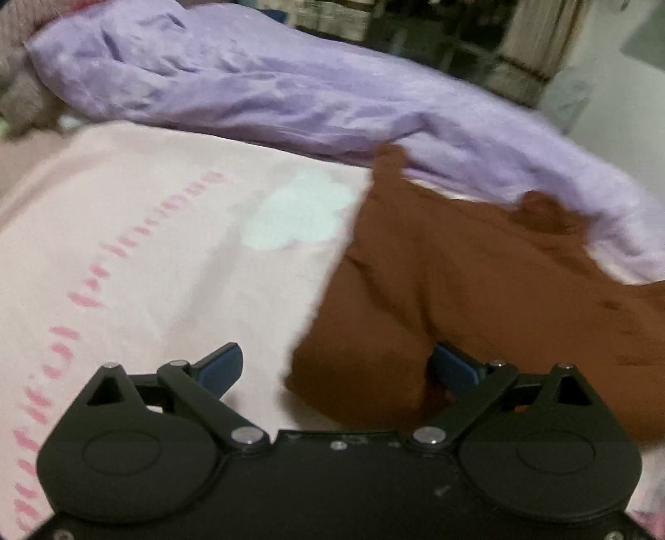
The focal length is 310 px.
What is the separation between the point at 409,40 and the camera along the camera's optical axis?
2.556 metres

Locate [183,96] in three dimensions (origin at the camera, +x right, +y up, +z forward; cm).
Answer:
(-23.2, 25.7, 36.2)

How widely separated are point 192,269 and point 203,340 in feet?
0.211

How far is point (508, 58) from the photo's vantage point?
1662mm

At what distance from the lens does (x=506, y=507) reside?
35mm

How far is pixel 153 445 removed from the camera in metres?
0.048

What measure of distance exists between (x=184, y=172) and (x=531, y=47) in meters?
2.593

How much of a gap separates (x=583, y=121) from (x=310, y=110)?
8.051 feet

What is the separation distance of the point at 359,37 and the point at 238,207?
2154 mm

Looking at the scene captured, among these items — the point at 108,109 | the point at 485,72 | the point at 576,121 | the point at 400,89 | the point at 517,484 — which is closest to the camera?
the point at 517,484

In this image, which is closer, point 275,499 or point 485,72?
point 275,499

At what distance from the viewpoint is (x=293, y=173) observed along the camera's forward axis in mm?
339

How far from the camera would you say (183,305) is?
0.650 ft

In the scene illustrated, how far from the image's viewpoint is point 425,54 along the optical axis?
267.9cm

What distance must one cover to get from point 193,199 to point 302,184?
11.8 cm

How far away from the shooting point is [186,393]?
7.3cm

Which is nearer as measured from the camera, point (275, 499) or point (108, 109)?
point (275, 499)

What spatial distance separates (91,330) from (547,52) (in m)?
2.844

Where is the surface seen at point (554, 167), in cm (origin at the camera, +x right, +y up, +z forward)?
(38.0, 18.4, 43.5)

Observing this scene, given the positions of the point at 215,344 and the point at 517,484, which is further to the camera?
the point at 215,344

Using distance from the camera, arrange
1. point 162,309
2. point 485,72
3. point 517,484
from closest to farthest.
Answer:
point 517,484 < point 162,309 < point 485,72

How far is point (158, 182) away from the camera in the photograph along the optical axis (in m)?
0.283

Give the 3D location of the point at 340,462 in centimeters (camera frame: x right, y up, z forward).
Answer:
(0.0, -3.7, 5.2)
